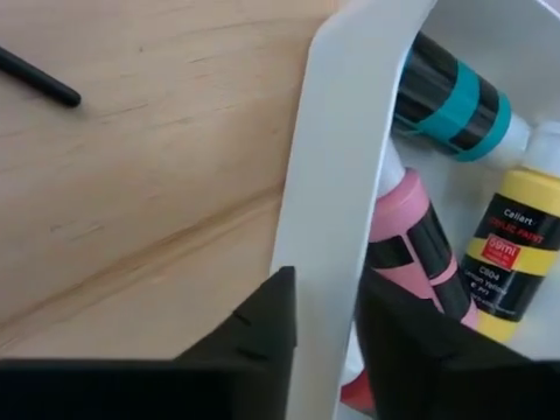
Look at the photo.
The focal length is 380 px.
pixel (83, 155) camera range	0.114m
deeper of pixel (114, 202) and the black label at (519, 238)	the black label at (519, 238)
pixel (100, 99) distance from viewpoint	0.115m
